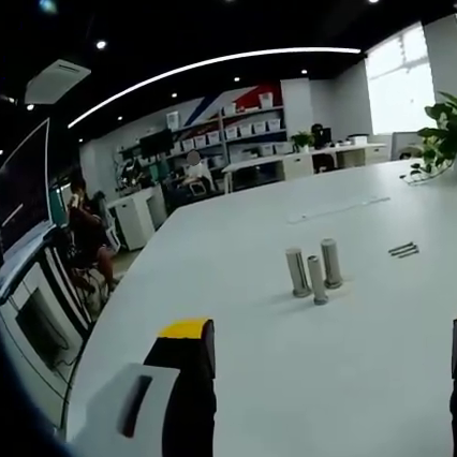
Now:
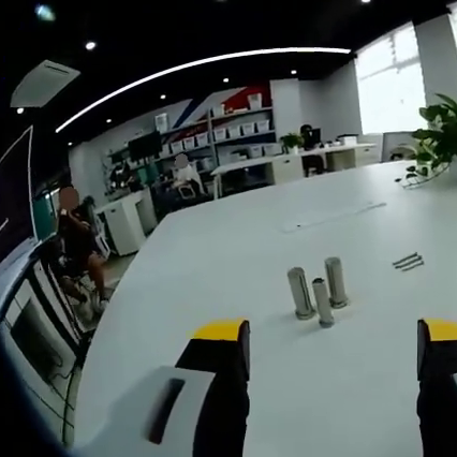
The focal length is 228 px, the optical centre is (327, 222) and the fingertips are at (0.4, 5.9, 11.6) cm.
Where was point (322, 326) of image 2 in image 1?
[316, 304]
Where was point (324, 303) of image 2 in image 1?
[319, 282]
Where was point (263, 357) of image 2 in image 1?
[258, 332]
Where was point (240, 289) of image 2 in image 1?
[243, 273]
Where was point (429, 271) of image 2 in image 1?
[425, 260]
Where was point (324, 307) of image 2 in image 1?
[318, 286]
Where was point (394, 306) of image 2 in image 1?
[387, 288]
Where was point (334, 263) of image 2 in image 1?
[329, 245]
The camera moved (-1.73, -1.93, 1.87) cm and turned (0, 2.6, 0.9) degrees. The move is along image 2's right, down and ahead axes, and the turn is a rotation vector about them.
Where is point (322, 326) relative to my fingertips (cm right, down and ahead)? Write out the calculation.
Same point in image 1: (316, 304)
Lens distortion: too large to triangulate
Depth ≈ 24.8 cm
Right of the camera ≈ -0.6 cm
Down from the camera ≈ 12.3 cm
Offset = (right, down, depth) − fingertips = (-0.6, 12.3, 24.8) − (0.4, 5.9, 11.6) = (-1.0, 6.4, 13.2) cm
Is that point where the fingertips would close? no
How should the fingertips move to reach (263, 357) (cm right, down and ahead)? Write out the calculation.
Same point in image 1: (258, 332)
Lens distortion: too large to triangulate
Depth ≈ 20.9 cm
Right of the camera ≈ -7.0 cm
Down from the camera ≈ 14.8 cm
Offset = (right, down, depth) − fingertips = (-7.0, 14.8, 20.9) − (0.4, 5.9, 11.6) = (-7.4, 8.9, 9.3) cm
Is that point where the fingertips would close? no
